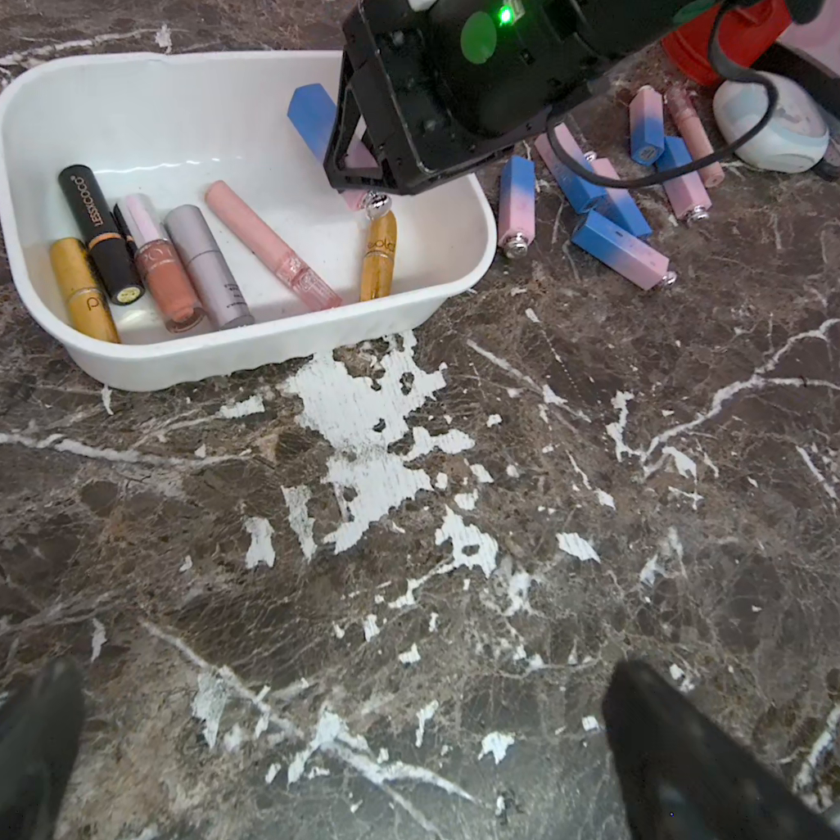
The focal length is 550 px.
### Tell me the sideways distance I'd have to cover to line up with the box at column 173, row 363.
left 77 millimeters

